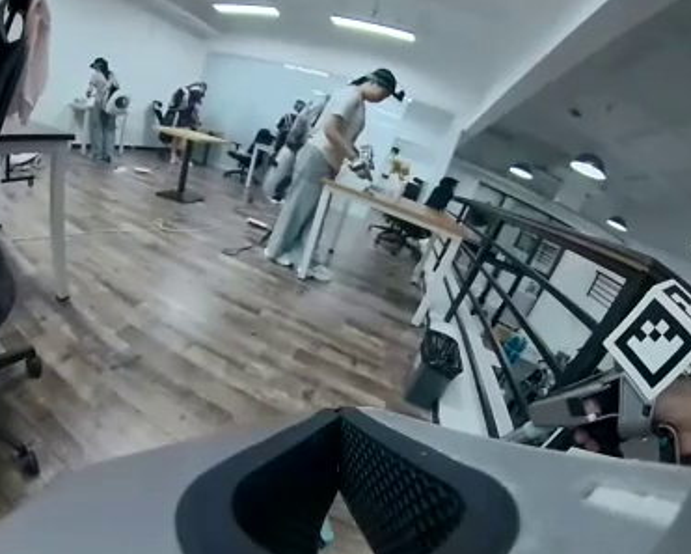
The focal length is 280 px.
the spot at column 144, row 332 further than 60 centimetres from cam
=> Yes
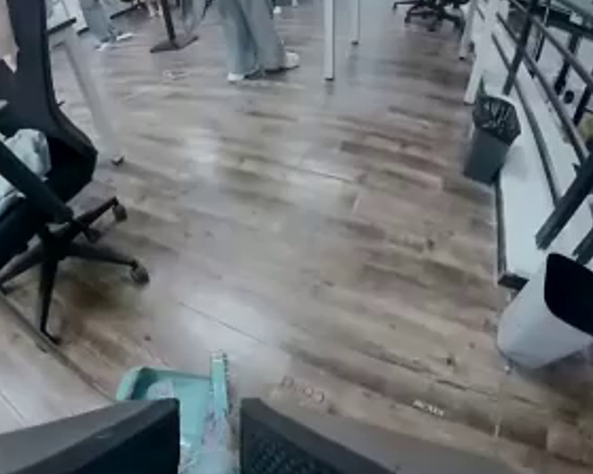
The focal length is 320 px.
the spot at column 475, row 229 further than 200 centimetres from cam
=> No
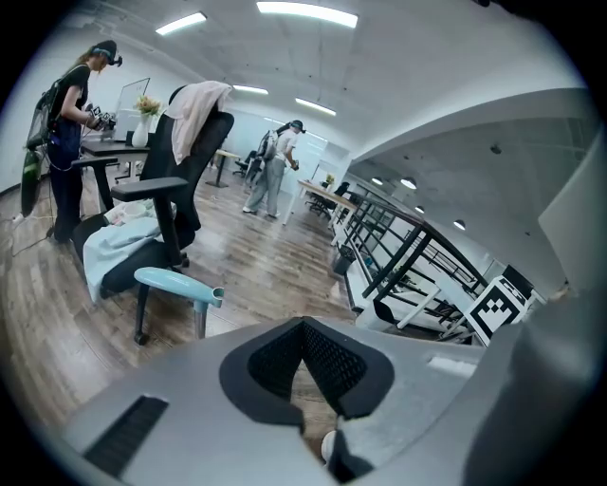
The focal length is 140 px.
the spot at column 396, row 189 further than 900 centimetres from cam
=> No
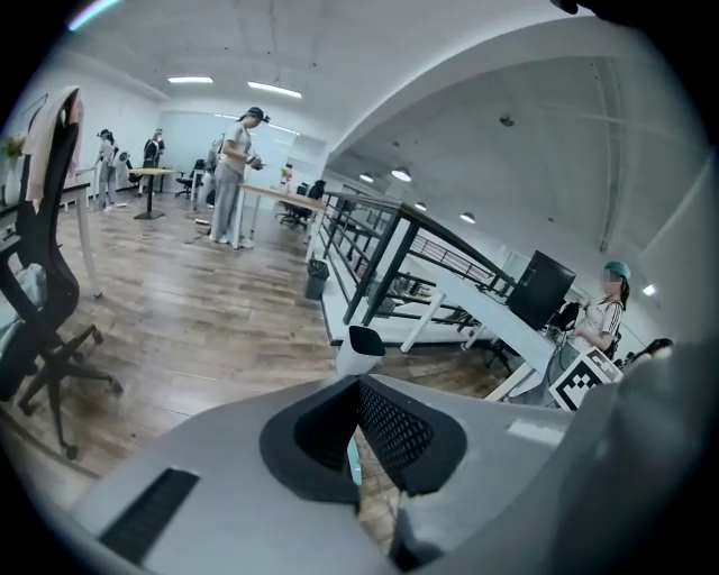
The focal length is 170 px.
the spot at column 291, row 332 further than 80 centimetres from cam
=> Yes
